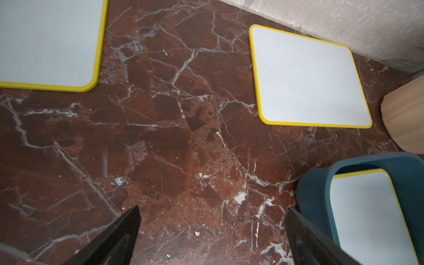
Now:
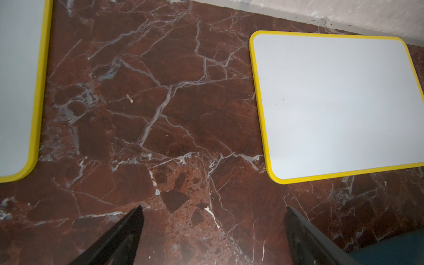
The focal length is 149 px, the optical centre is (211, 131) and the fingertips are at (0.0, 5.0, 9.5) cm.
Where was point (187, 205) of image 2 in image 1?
[204, 128]
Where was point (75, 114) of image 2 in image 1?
[125, 55]
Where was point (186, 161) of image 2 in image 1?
[203, 99]
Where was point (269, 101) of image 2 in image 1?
[261, 71]
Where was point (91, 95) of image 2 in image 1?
[138, 45]
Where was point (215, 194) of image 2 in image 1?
[223, 124]
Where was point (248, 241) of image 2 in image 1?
[245, 158]
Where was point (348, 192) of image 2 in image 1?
[312, 137]
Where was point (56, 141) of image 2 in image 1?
[111, 71]
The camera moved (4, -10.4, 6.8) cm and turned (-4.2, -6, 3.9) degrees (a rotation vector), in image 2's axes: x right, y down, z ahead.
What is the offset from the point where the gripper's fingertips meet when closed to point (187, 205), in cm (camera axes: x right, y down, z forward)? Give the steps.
In image 1: (204, 128)
Lens distortion: small
Without the rotation = (204, 128) rotated by (4.2, 6, -3.9) degrees = (219, 117)
Disparity in y = 117 − 205 = -88 px
Pixels from centre = 117 − 131 = -14 px
Depth = (focal length × move down − pixels from centre × move ahead) ÷ disparity = (149 × (-10.4) − (-14) × 6.8) ÷ (-88) = (-1549.6 − (-95.2)) ÷ (-88) = -1454.4 ÷ (-88) = 16.5 cm
Right of the camera ≈ -2.6 cm
Down from the camera ≈ 7.7 cm
Offset = (right, down, depth) − fingertips = (-2.6, 7.7, 16.5) − (0.0, 5.0, 9.5) = (-2.6, 2.7, 7.0) cm
Between the fingers? no
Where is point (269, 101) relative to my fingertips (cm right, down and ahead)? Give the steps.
In image 1: (261, 71)
Lens distortion: small
Without the rotation = (261, 71) rotated by (4.2, 6, -3.9) degrees = (276, 51)
Disparity in y = 51 − 101 = -50 px
Pixels from centre = 51 − 131 = -80 px
Depth = (focal length × move down − pixels from centre × move ahead) ÷ disparity = (149 × (-10.4) − (-80) × 6.8) ÷ (-50) = (-1549.6 − (-544)) ÷ (-50) = -1005.6 ÷ (-50) = 20.1 cm
Right of the camera ≈ 8.0 cm
Down from the camera ≈ -3.8 cm
Offset = (right, down, depth) − fingertips = (8.0, -3.8, 20.1) − (0.0, 5.0, 9.5) = (8.0, -8.8, 10.6) cm
Between the fingers? no
